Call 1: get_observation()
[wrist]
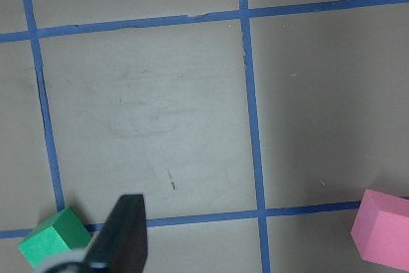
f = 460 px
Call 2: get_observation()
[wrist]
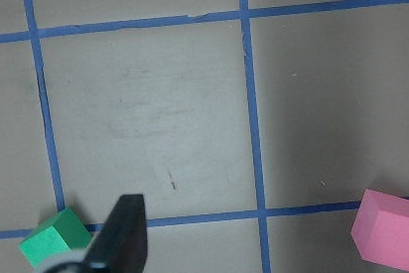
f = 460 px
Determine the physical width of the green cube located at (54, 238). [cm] 4.2 cm
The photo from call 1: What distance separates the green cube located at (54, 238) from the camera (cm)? 51.1 cm
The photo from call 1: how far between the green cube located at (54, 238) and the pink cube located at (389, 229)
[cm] 36.5 cm
